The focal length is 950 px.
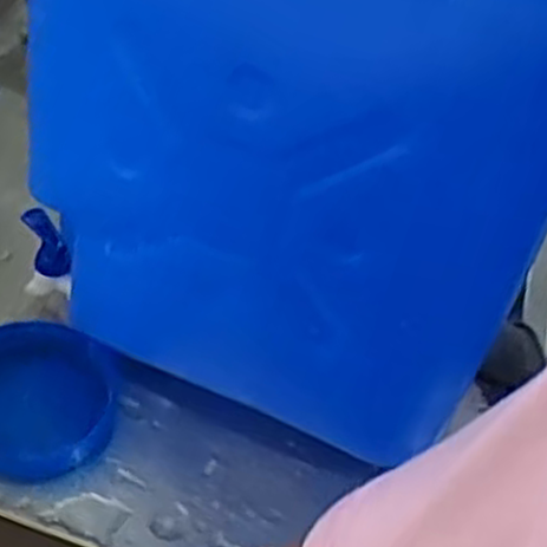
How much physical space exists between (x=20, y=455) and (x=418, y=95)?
0.353m

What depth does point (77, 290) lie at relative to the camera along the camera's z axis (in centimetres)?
66.0

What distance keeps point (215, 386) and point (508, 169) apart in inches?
10.12

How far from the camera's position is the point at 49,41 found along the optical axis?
0.541m

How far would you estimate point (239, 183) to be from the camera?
531mm

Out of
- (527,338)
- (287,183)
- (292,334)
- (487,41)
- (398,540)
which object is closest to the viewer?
(398,540)

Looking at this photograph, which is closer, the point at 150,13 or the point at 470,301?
the point at 150,13

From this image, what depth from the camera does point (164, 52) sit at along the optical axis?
1.640 ft

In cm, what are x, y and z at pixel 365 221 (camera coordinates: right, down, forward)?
(4.8, -2.8, 52.6)

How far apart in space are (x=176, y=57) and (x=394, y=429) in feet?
0.944

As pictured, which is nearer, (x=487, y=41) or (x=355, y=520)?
(x=355, y=520)

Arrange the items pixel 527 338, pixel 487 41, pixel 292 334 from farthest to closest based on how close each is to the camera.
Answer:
pixel 527 338
pixel 292 334
pixel 487 41

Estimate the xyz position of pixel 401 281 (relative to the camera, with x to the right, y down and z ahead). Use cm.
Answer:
(7.1, 0.5, 55.8)

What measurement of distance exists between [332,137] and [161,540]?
286 millimetres

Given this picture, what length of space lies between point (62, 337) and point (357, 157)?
0.293 meters

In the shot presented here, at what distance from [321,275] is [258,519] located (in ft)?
0.611

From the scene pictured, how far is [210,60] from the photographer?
0.493 meters

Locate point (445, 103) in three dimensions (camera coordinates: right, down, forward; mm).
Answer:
(83, -84, 482)

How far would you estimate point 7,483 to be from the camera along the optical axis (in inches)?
24.27

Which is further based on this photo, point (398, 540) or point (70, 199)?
point (70, 199)

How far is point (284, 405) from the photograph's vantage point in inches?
25.23

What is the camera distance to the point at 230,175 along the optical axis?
531mm

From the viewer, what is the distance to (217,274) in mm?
581
